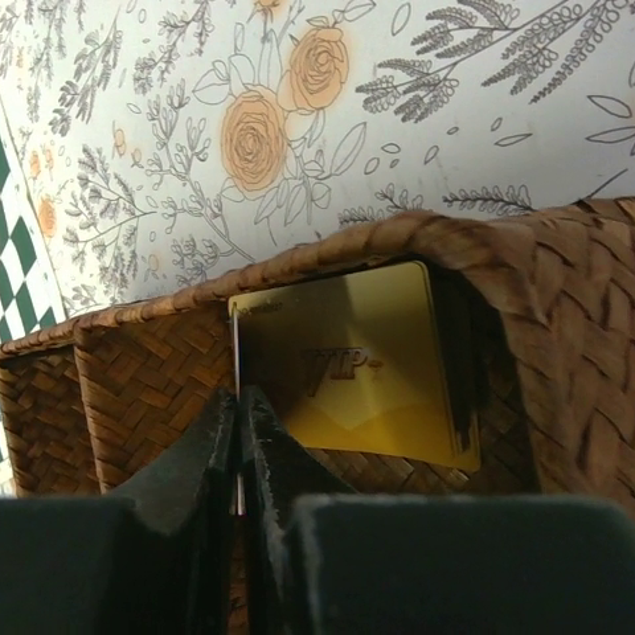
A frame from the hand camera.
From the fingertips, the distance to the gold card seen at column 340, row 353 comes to 1.6 in.
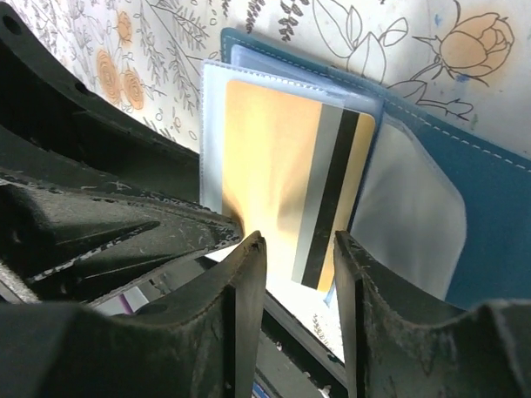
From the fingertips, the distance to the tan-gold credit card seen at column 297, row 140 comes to 1.6 in.
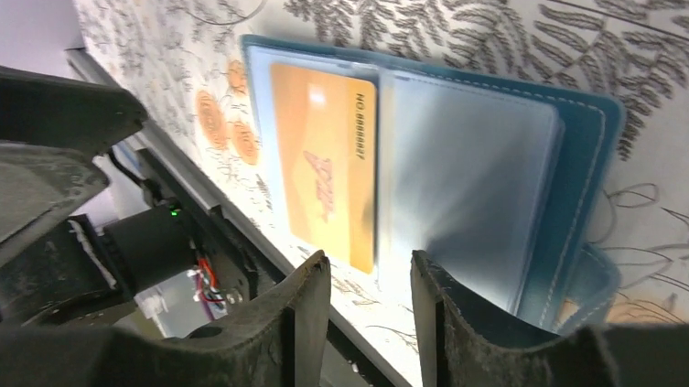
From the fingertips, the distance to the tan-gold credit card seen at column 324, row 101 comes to 2.5 in.
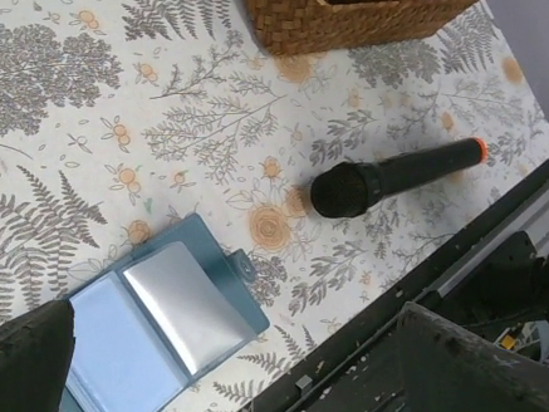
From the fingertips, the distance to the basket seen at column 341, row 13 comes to 15.0 in.
